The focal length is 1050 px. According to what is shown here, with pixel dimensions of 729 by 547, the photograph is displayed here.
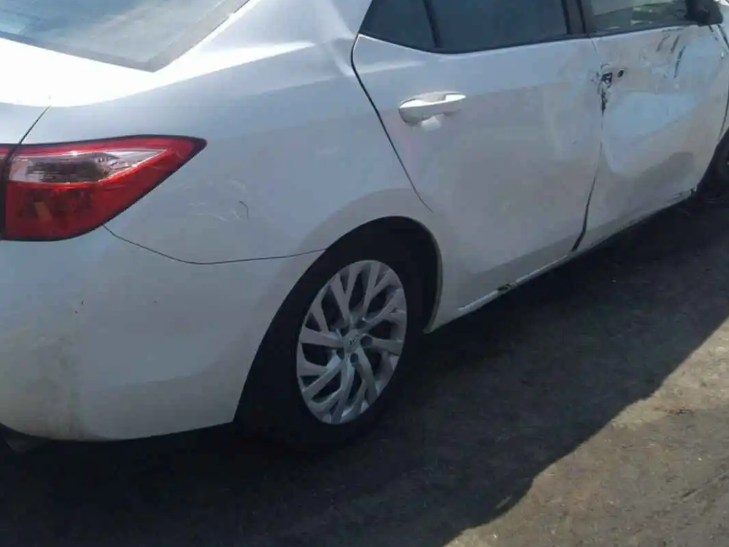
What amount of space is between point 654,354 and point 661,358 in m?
0.04

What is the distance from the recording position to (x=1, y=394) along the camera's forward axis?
2604mm

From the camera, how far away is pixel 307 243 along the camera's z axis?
2946 millimetres

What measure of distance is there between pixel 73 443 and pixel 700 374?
232 cm

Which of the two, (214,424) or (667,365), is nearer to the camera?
(214,424)

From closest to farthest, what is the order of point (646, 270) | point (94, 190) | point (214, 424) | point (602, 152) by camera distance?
point (94, 190) < point (214, 424) < point (602, 152) < point (646, 270)

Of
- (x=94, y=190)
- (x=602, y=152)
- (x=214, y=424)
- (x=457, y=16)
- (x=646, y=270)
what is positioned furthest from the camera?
(x=646, y=270)

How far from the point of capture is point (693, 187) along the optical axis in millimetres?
5266

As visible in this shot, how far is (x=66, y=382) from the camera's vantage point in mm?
2599

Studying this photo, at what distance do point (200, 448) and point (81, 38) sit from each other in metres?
1.37

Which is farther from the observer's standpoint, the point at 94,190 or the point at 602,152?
the point at 602,152

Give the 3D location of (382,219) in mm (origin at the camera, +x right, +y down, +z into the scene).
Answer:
(54, -166, 3214)

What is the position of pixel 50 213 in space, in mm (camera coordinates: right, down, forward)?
(-761, -144, 2500)

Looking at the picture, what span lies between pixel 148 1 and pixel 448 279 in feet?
4.47

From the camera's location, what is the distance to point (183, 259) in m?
2.67

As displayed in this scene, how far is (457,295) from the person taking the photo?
373cm

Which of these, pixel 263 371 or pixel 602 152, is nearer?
pixel 263 371

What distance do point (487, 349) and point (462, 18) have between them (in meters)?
1.36

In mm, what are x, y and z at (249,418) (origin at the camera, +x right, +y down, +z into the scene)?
(-336, 423, 3093)

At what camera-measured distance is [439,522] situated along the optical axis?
315 centimetres

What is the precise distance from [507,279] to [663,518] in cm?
108

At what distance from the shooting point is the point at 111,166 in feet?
8.32

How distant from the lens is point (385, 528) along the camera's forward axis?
3.11 m
